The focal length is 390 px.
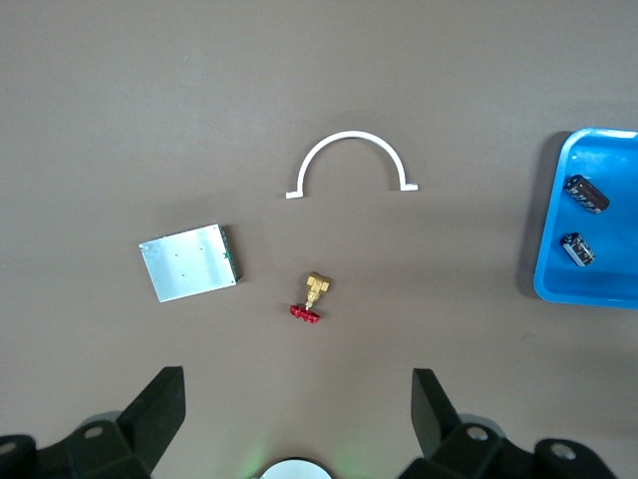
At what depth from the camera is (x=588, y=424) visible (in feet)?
2.235

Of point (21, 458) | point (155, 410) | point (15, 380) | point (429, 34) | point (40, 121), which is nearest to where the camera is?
point (21, 458)

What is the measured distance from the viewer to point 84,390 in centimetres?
69.2

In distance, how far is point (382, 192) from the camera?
602 mm

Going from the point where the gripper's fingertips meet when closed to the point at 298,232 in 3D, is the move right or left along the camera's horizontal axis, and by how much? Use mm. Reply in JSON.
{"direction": "left", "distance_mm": 27}

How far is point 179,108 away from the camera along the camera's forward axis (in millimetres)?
583

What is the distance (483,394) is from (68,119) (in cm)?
81.9

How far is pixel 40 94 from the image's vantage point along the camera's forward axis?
22.94 inches

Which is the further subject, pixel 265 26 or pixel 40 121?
pixel 40 121

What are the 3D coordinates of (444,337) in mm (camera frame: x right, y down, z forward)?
(206, 159, 652)

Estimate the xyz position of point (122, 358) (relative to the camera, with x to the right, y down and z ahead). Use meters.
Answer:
(-0.353, 0.203, 0.676)

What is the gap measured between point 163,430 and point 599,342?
74.2 cm

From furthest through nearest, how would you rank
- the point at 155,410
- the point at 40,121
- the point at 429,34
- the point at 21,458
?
the point at 40,121
the point at 429,34
the point at 155,410
the point at 21,458

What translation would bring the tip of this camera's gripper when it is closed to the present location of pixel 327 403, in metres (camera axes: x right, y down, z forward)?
(0.020, 0.222, 0.521)

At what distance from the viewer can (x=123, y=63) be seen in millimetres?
571

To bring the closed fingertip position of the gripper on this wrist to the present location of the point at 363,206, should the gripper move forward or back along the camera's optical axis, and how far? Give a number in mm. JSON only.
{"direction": "forward", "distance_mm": 443}

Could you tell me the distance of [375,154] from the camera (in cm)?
59.0

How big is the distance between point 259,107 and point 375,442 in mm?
610

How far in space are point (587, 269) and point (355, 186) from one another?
0.402 meters

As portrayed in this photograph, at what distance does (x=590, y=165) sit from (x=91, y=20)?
2.544 ft

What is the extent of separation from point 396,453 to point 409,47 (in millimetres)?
685

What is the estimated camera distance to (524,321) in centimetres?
64.3

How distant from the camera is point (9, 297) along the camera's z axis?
65.7 cm

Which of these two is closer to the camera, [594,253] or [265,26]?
[265,26]

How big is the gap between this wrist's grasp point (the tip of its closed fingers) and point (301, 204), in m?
0.463

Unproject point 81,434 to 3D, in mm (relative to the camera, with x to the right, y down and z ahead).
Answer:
(-65, 51, 103)
